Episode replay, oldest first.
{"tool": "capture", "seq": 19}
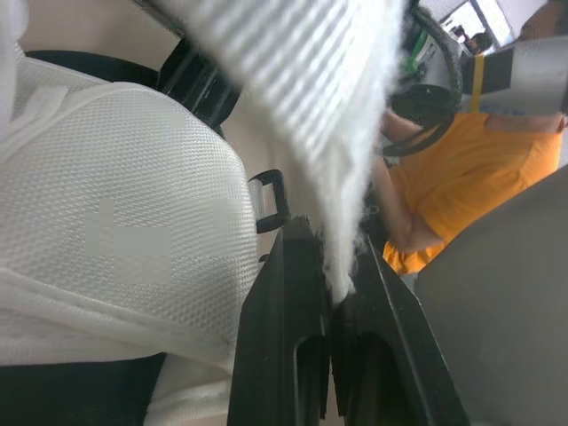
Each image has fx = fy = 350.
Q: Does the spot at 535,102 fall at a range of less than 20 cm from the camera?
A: nope
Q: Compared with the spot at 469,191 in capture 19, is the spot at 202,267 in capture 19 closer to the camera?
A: yep
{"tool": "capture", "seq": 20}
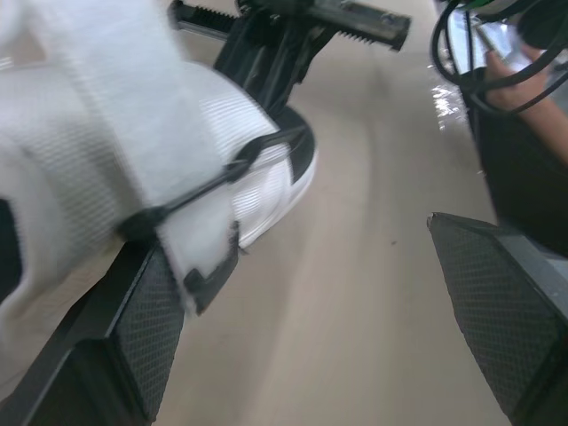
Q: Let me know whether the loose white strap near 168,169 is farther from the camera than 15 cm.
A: nope
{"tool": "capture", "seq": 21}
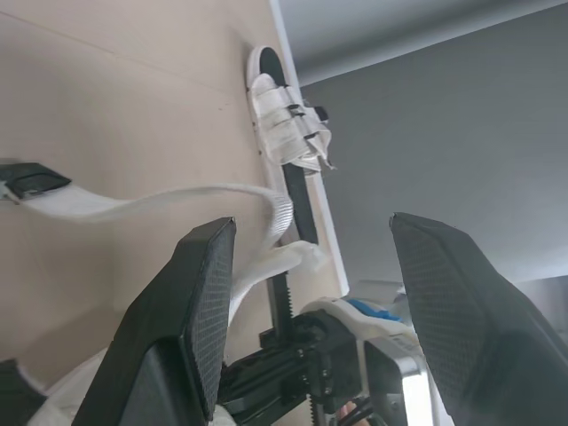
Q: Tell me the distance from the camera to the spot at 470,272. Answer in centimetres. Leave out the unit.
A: 7
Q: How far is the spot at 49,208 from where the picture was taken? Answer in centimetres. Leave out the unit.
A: 14
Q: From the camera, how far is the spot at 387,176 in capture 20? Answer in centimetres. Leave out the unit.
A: 23
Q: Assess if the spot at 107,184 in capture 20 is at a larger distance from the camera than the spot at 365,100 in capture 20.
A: nope
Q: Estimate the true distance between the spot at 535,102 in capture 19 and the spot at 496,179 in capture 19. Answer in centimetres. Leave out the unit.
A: 58
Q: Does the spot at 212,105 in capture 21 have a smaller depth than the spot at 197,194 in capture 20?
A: nope
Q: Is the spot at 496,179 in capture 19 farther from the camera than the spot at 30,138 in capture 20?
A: yep
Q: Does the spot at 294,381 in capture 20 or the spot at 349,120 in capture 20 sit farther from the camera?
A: spot at 349,120 in capture 20
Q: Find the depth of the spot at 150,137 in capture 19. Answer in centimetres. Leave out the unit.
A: 11
